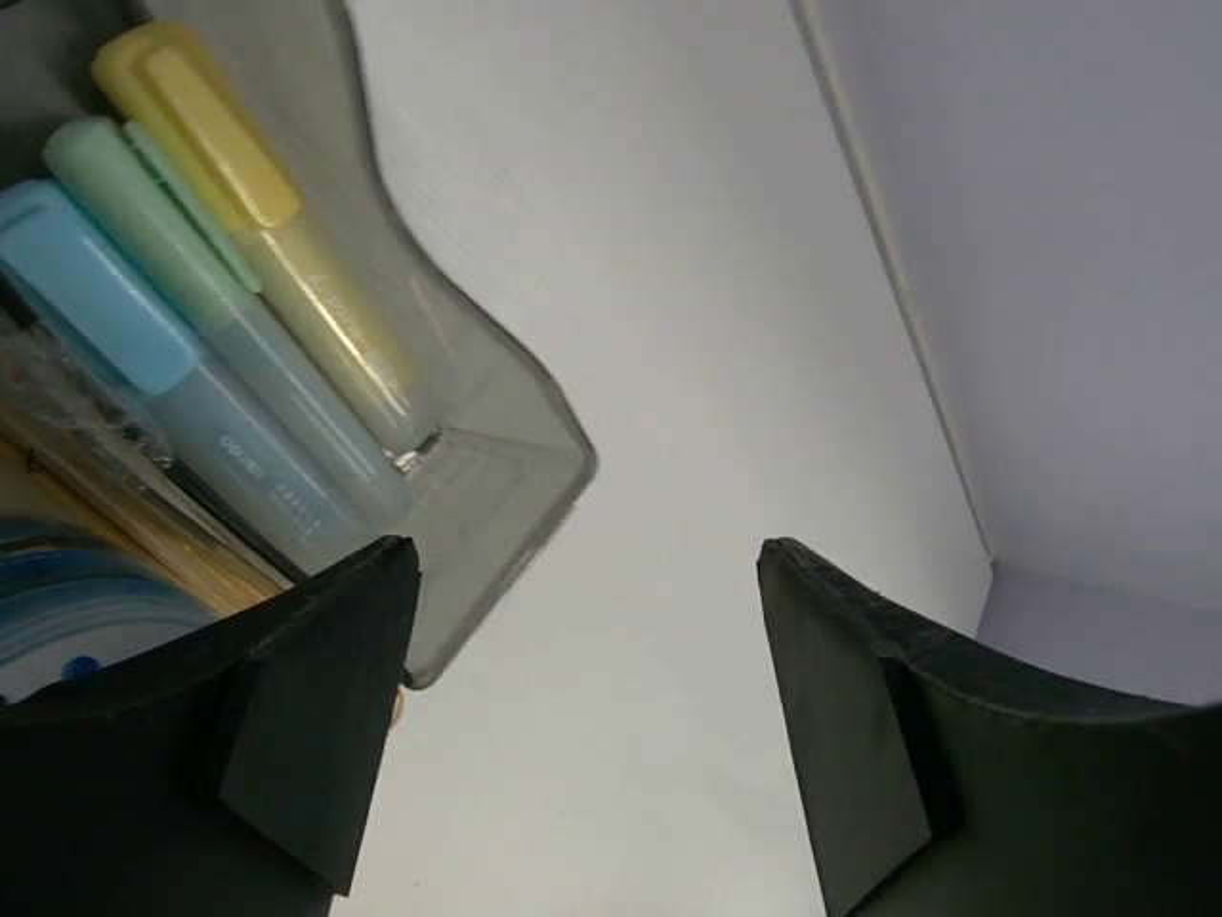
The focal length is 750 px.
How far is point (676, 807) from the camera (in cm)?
40.8
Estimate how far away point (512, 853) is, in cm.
30.8
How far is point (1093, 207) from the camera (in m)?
0.45
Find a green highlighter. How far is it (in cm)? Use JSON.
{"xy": [111, 167], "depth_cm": 15.1}
